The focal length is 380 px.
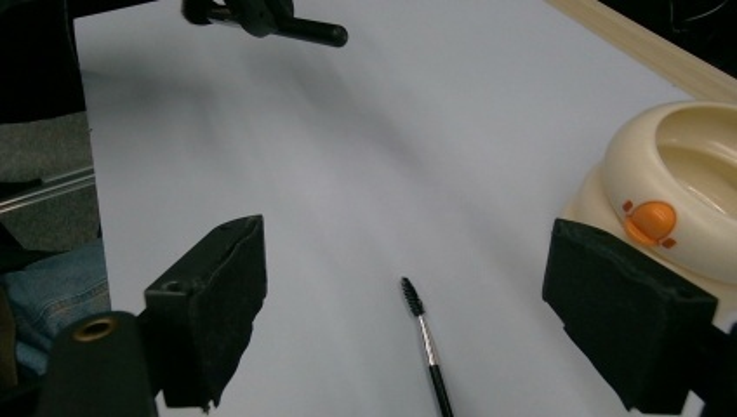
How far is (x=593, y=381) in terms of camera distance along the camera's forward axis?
20.7 cm

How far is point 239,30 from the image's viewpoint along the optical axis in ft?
1.396

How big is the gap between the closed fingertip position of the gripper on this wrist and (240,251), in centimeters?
4.8

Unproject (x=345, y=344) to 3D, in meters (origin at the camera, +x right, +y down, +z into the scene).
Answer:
(-0.014, 0.081, 0.224)

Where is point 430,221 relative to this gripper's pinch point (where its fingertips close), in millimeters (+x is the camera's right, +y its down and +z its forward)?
(36, 3, 160)

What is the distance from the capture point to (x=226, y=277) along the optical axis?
0.244ft

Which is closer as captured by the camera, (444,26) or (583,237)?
(583,237)

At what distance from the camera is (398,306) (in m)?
0.236

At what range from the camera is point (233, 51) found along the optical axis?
1.313 feet

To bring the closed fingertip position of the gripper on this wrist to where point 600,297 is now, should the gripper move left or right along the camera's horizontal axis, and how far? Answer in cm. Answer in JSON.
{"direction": "right", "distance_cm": 3.9}

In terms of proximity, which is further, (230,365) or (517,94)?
(517,94)

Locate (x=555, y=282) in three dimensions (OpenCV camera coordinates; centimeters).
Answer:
(4.6, 1.8, 9.2)

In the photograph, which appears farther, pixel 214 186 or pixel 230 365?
pixel 214 186

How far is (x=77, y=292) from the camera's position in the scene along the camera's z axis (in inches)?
13.95

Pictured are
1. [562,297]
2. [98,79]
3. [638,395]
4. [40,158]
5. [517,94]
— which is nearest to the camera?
[638,395]

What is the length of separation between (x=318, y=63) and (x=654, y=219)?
32.2 centimetres

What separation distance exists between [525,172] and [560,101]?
9.9 centimetres

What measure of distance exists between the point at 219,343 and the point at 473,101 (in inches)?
12.81

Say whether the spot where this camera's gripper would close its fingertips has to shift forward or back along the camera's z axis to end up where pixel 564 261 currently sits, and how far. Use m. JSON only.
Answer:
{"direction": "back", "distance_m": 0.024}

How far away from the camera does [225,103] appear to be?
0.353 m

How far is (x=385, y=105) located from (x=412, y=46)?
0.324 ft

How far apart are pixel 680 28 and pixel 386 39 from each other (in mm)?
1417

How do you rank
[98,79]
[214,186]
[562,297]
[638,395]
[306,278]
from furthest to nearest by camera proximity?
[98,79] > [214,186] > [306,278] > [562,297] > [638,395]

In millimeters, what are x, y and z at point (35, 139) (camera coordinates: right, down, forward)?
(-1082, -224, 1220)

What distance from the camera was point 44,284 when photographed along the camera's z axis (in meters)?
0.357

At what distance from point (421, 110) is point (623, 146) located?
0.184 metres

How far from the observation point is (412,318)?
232 mm
